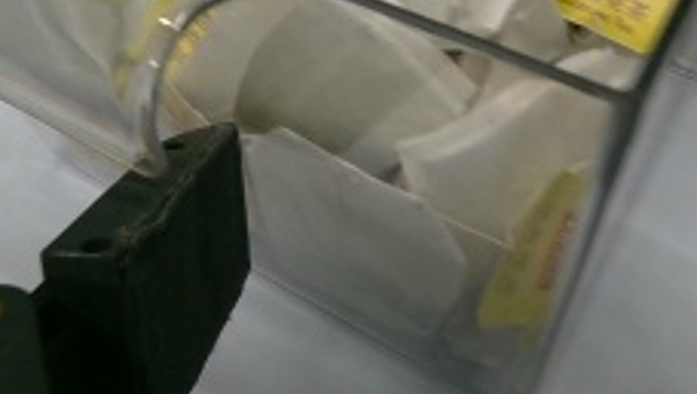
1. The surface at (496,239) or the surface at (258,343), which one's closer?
the surface at (496,239)
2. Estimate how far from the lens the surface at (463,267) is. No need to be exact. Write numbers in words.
one hundred four millimetres
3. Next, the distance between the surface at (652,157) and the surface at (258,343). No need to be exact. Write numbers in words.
one hundred nine millimetres
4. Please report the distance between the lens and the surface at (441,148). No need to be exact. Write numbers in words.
ninety-six millimetres
